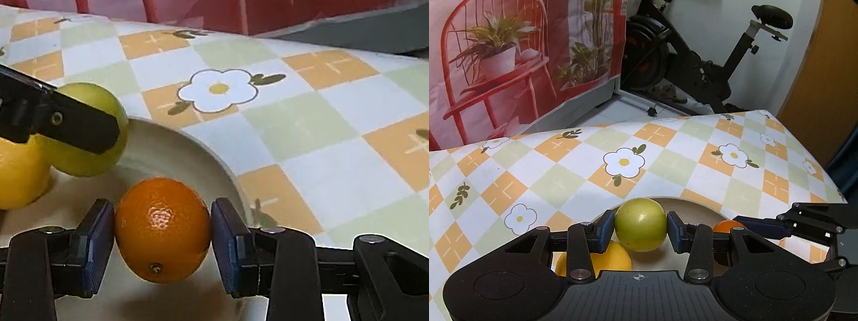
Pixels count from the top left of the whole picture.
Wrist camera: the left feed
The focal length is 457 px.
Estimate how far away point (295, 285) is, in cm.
7.4
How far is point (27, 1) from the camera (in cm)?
83.8
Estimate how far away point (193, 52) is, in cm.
37.6
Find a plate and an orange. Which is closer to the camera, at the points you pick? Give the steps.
Plate: pixel (214, 165), depth ≈ 21.5 cm
Orange: pixel (162, 229), depth ≈ 13.2 cm
Compare the depths: 13.2 < 21.5
Answer: orange
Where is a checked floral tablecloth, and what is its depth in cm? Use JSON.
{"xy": [397, 153], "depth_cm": 23.2}
